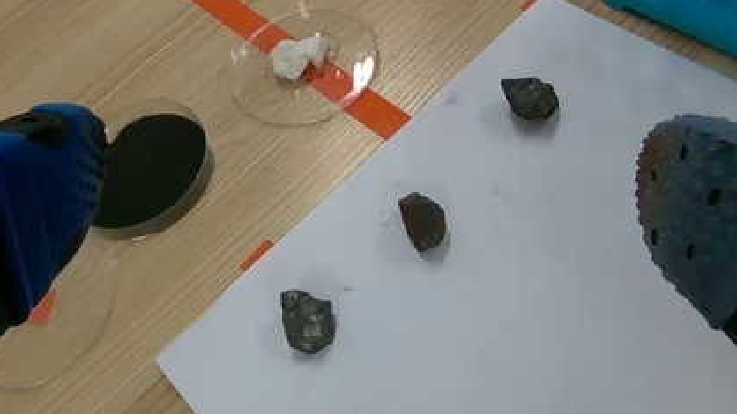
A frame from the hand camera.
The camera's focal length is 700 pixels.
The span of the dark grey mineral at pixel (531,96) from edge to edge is 2.4 centimetres.
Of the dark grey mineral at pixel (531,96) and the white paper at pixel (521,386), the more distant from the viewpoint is the dark grey mineral.
